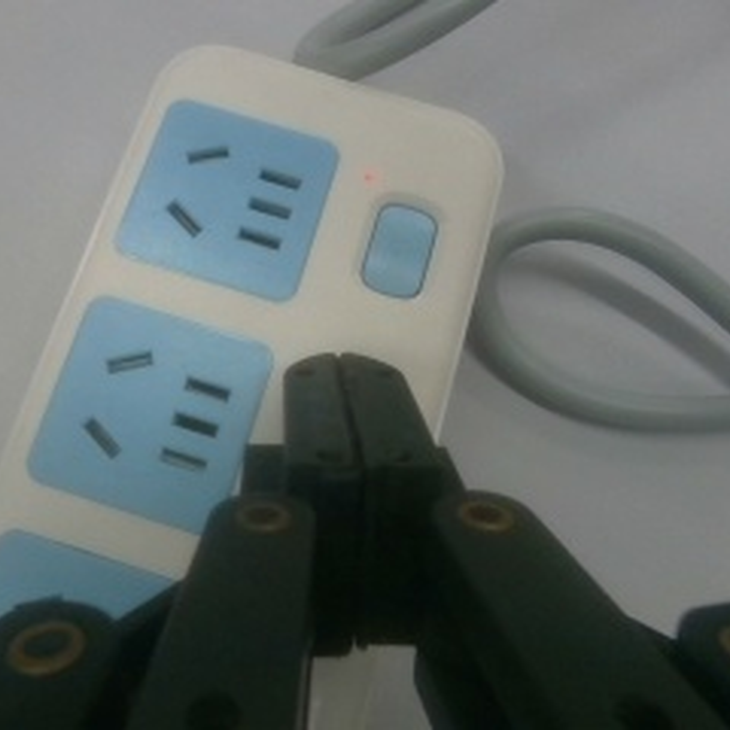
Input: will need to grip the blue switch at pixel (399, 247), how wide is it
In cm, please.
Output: 1.2 cm
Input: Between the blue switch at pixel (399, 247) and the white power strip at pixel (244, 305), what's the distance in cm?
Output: 3.1 cm
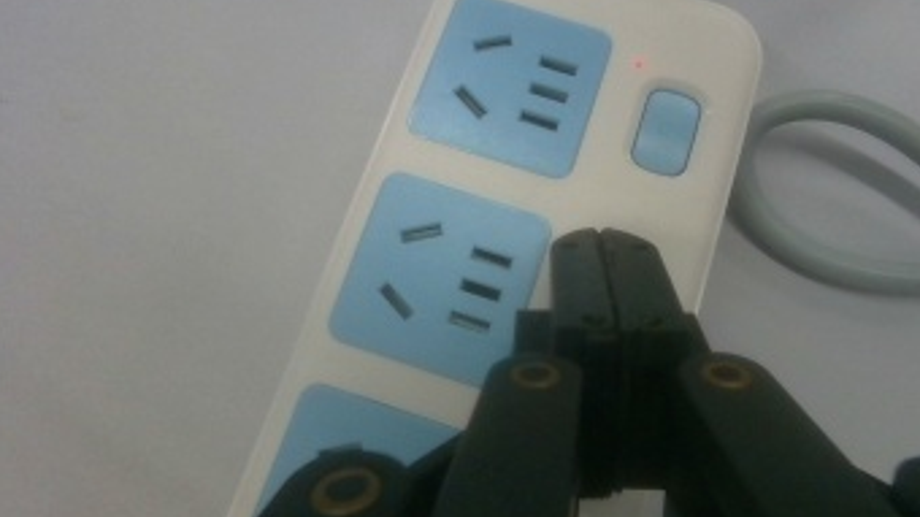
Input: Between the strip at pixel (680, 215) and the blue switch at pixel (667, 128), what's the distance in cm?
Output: 1.8 cm
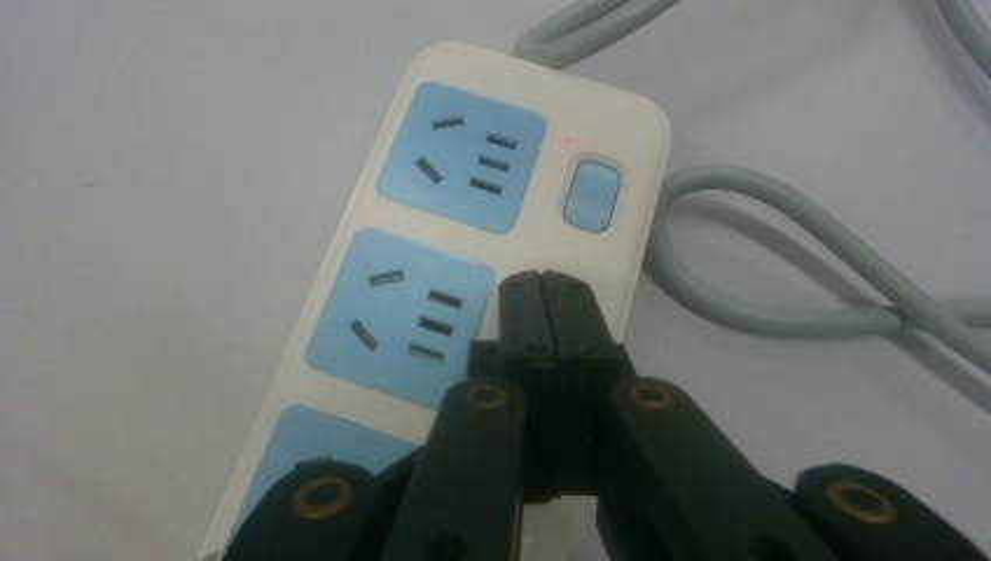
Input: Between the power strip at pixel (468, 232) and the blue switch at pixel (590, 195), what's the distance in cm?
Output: 3.1 cm
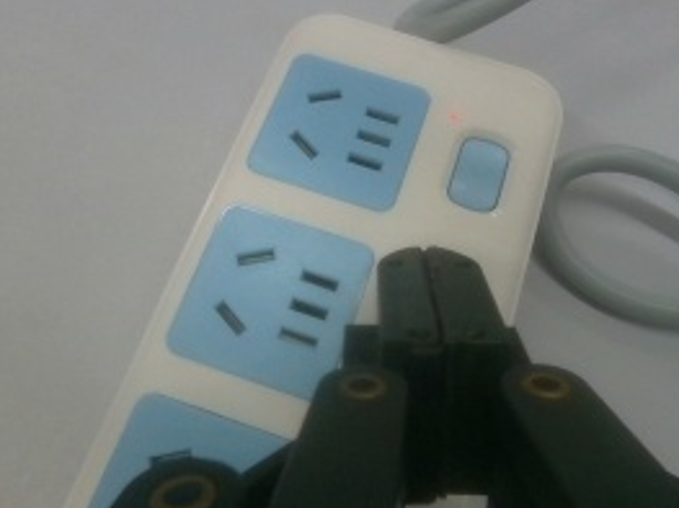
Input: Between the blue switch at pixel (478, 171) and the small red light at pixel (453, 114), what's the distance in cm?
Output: 1.6 cm
